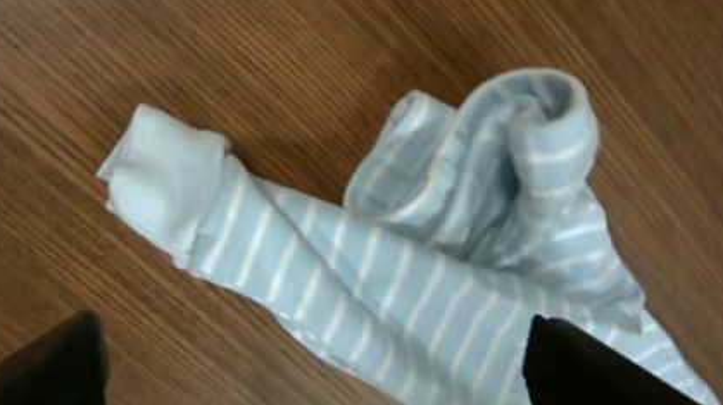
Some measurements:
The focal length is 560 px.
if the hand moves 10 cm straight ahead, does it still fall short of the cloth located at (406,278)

no

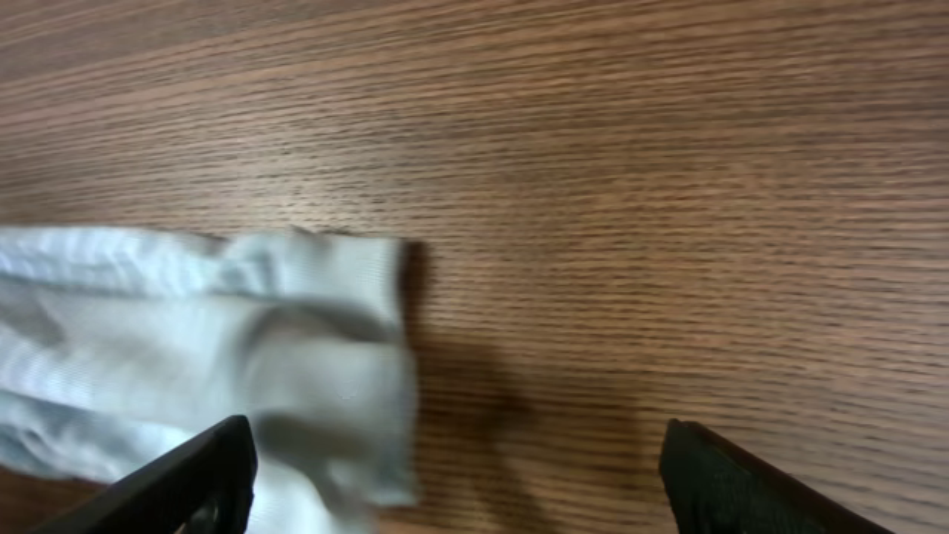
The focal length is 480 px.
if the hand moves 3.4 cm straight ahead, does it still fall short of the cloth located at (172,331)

yes

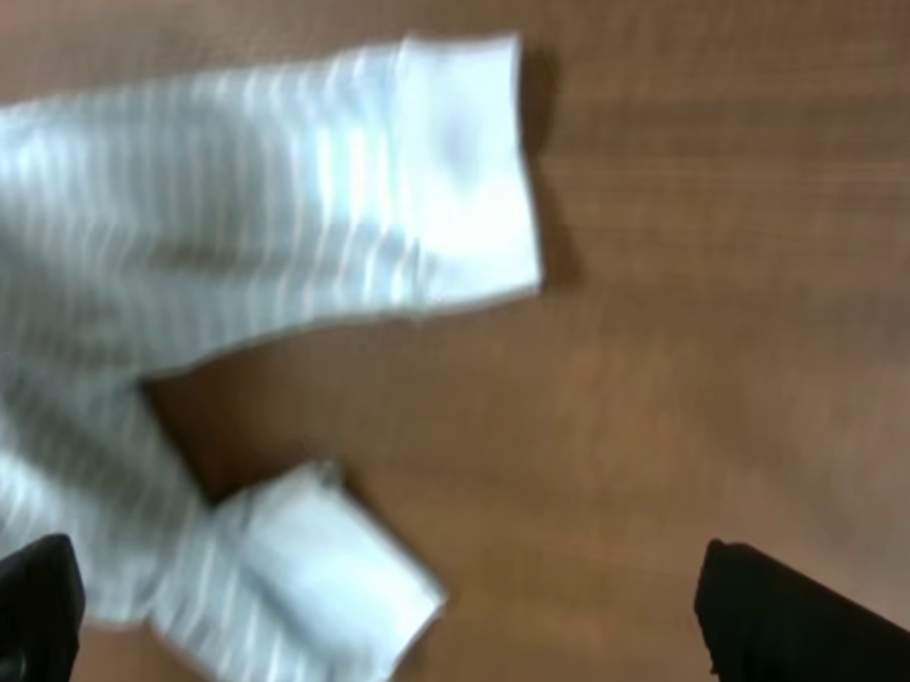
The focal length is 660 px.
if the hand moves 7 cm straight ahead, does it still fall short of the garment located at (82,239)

yes

